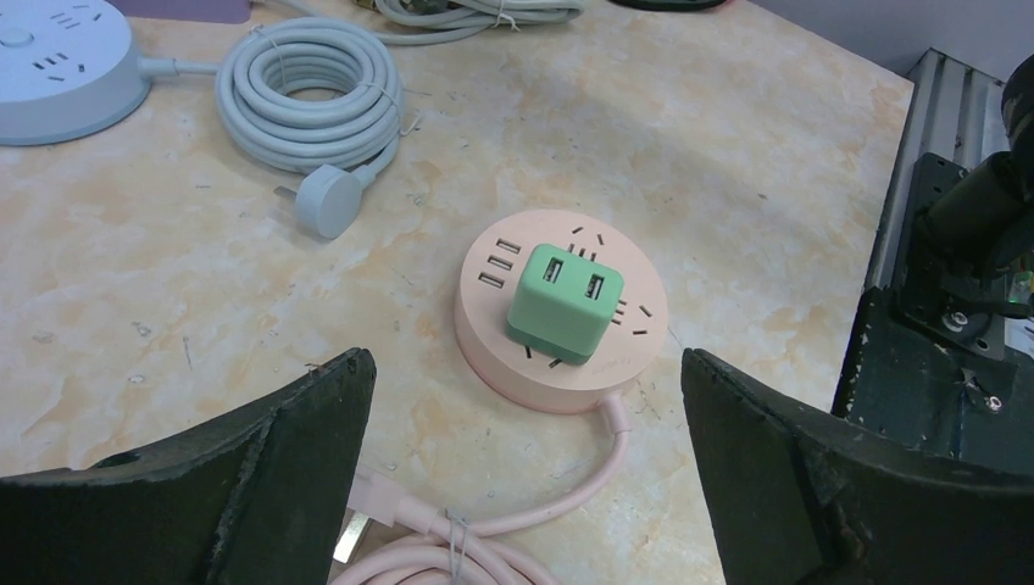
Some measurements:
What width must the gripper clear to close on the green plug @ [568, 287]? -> My estimate is 0.04 meters.
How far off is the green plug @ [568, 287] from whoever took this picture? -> 0.21 meters.
